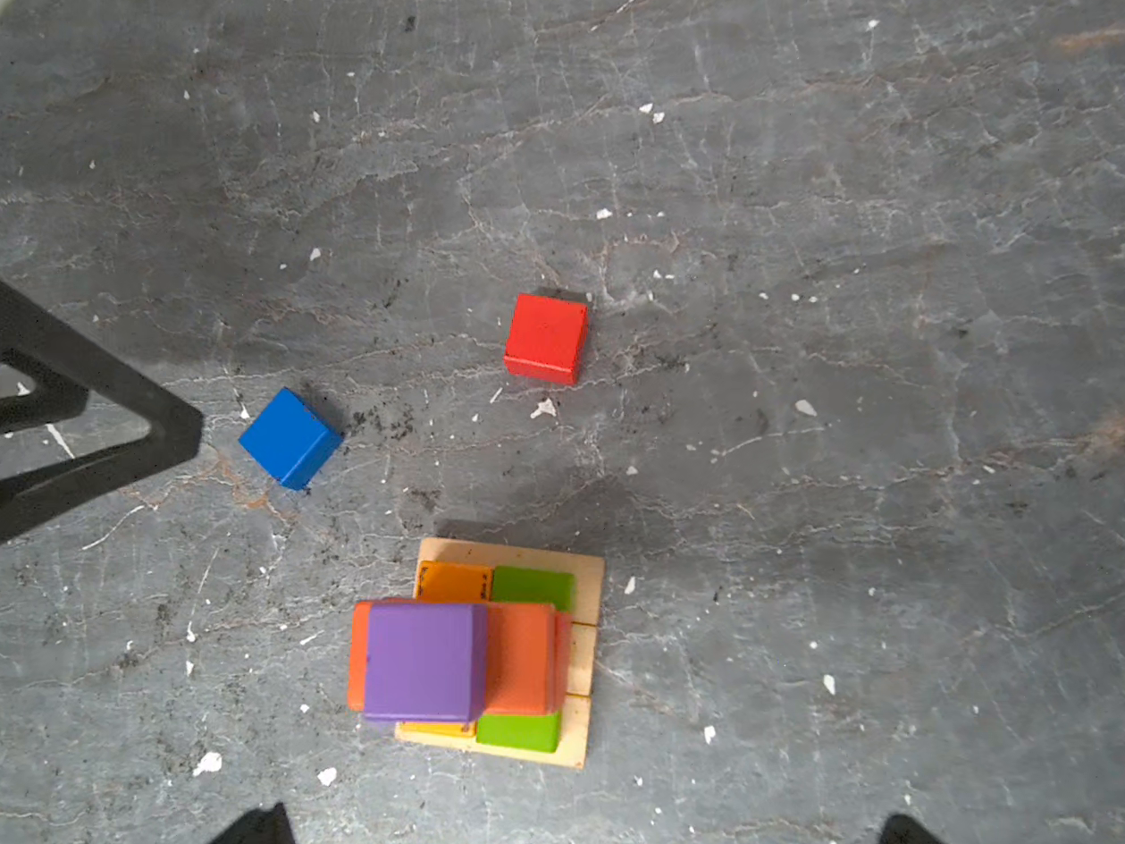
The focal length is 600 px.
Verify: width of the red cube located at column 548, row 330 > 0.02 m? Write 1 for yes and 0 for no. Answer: 1
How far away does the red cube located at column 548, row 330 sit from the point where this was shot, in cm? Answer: Close to 25.2 cm.
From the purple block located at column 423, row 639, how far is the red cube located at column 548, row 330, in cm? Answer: approx 13.9 cm
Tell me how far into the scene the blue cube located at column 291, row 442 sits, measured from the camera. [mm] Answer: 255 mm from the camera.
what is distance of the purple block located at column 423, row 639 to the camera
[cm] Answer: Roughly 16.2 cm from the viewpoint.
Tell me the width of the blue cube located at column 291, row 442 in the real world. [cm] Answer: 3.3 cm or so.
